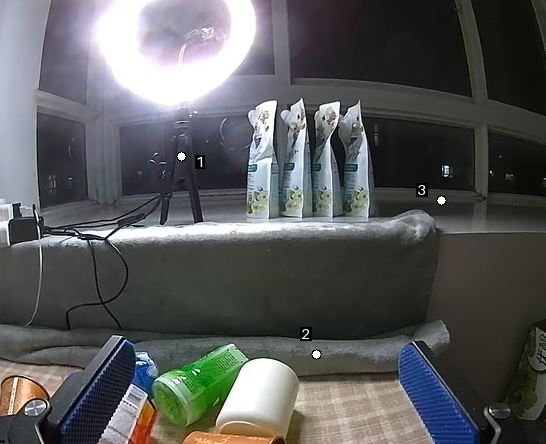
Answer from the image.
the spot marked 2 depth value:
38.8 centimeters.
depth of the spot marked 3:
120.9 centimeters.
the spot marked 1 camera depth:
49.6 centimeters.
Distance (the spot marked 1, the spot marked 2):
36.2 centimeters.
